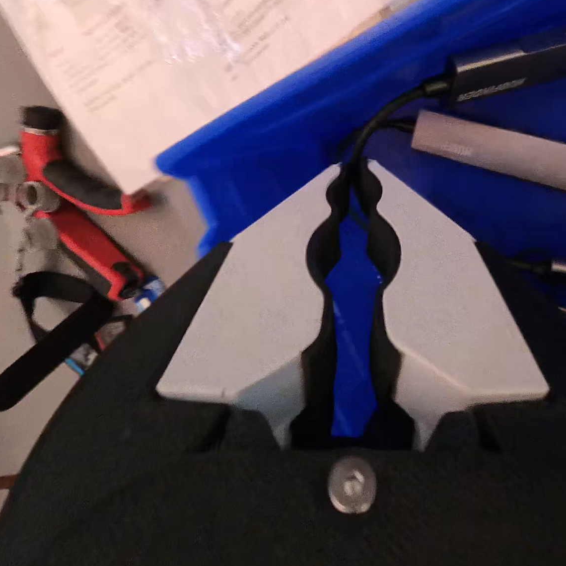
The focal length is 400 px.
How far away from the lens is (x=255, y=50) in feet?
0.686

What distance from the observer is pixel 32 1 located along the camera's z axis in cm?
25.3

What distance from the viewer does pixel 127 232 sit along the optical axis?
0.354 metres

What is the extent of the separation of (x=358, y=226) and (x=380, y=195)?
110mm

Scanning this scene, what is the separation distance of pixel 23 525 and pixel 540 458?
0.067m

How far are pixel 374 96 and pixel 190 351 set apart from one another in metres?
0.113

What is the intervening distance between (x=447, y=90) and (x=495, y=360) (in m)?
0.102

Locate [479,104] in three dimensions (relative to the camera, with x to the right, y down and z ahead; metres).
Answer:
(0.093, -0.084, 0.164)

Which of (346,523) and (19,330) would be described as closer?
(346,523)

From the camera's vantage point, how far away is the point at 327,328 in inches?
2.99

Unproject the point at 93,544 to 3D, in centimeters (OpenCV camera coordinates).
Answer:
(-2.0, 2.8, 5.5)

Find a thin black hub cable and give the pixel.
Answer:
(382, 117)

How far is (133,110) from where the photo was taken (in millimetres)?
263

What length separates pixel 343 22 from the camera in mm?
179

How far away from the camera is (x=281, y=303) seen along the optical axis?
3.24 inches

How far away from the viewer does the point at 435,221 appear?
95 millimetres
